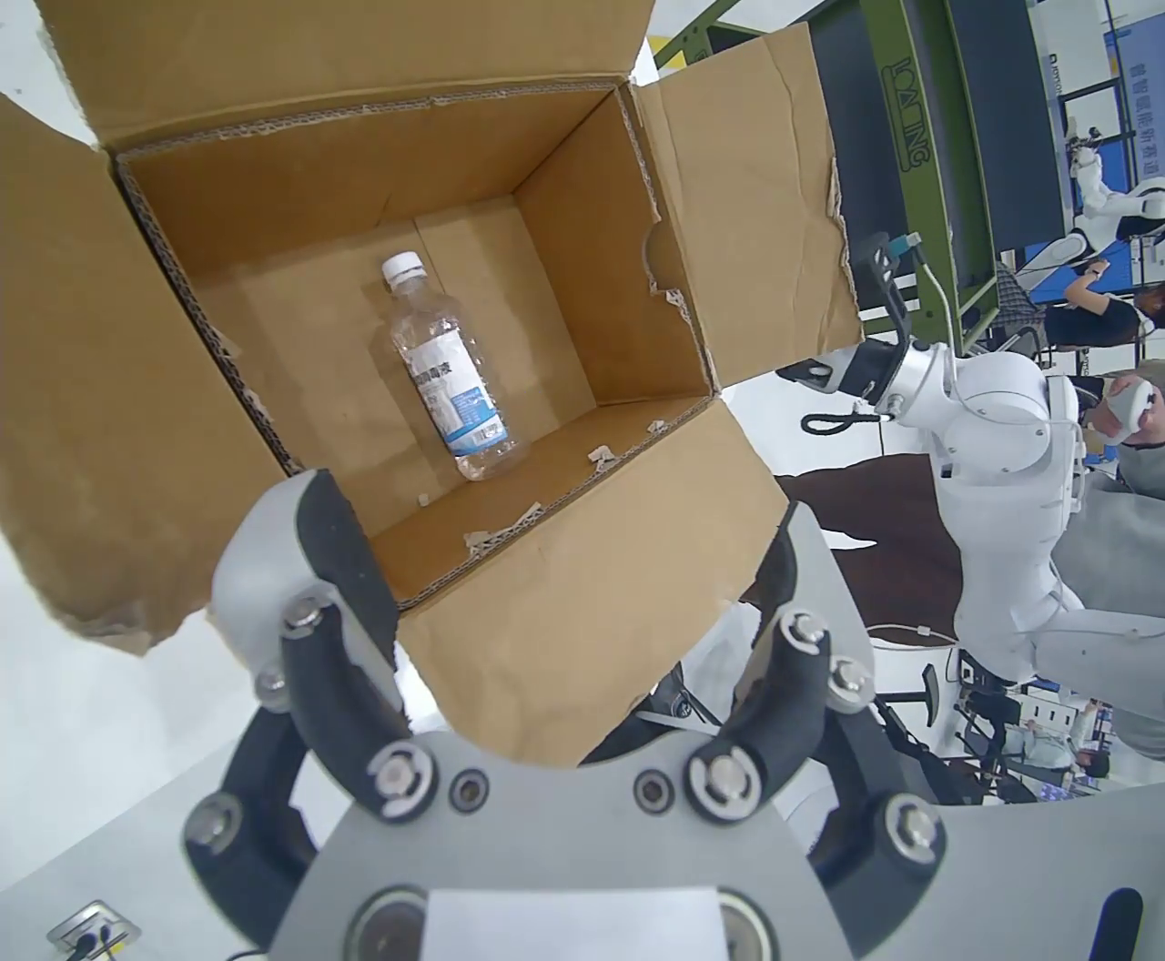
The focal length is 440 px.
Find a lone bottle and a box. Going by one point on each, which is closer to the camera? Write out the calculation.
Lone bottle: pixel (445, 391), depth ≈ 34.1 cm
Box: pixel (565, 227), depth ≈ 38.3 cm
Compare the depths: 34.1 < 38.3
Closer to the camera: lone bottle
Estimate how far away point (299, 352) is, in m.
0.319
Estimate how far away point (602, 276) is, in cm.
37.7
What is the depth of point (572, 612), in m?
0.251
